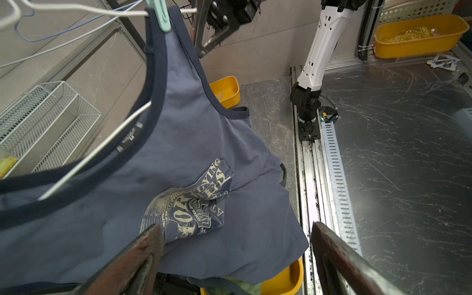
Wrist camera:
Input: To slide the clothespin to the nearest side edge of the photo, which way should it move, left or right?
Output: Left.
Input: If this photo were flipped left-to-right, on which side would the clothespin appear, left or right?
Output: Right.
